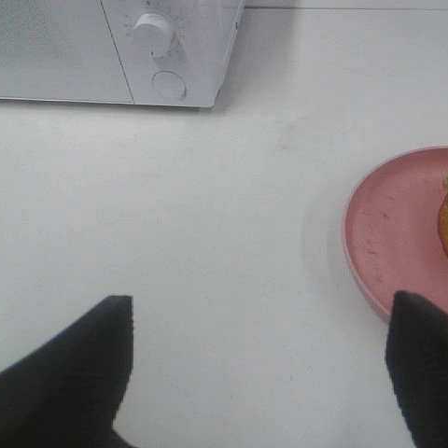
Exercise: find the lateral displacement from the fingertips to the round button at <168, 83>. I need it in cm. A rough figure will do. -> left by 9 cm
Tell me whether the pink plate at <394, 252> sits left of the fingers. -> no
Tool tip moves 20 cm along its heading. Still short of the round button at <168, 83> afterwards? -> yes
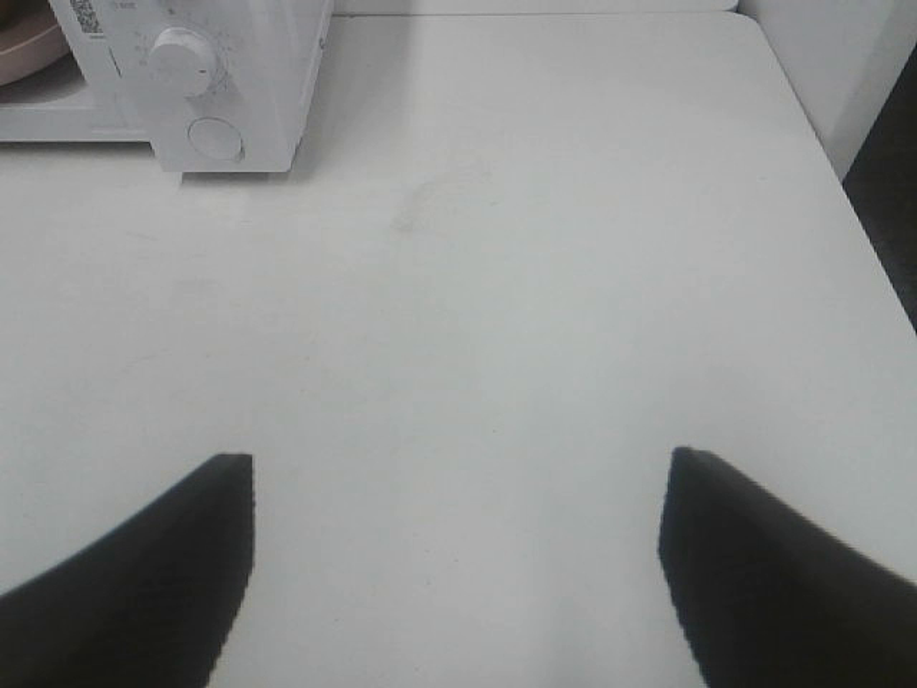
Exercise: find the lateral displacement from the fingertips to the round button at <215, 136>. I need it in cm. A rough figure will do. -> left by 15 cm
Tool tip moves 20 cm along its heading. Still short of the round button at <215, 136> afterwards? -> yes
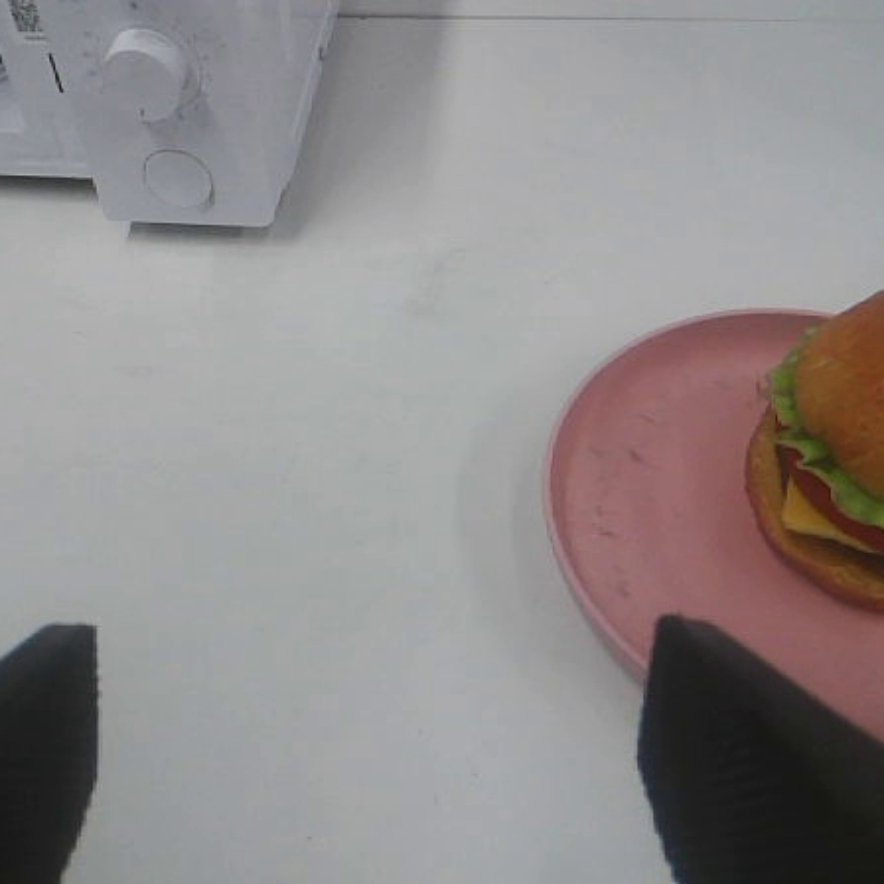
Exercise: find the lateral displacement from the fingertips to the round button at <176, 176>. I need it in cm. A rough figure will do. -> left by 9 cm
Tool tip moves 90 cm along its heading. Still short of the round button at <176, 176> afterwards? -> no
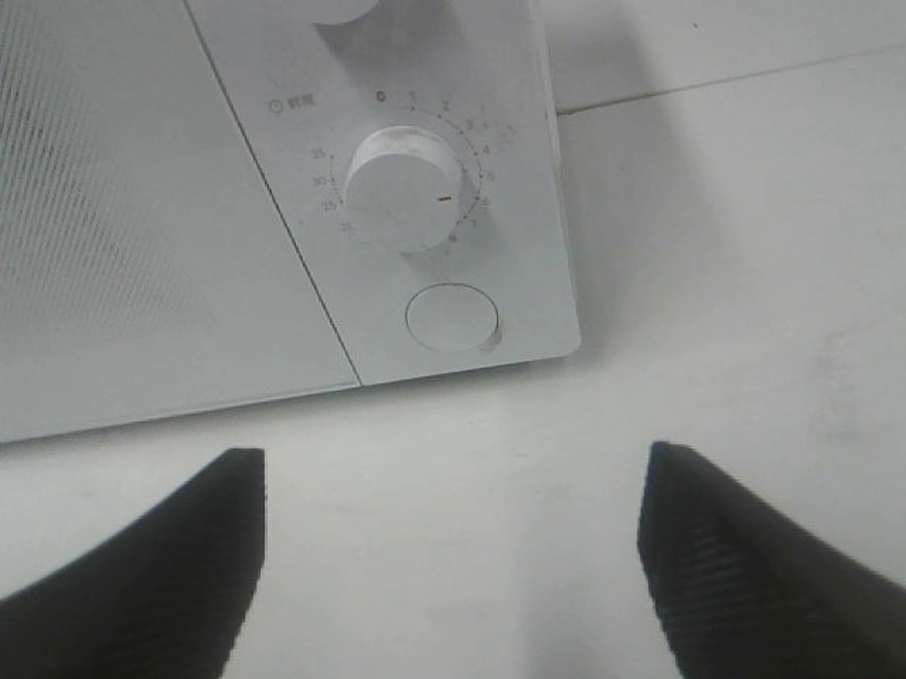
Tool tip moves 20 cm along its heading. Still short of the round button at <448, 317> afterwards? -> no
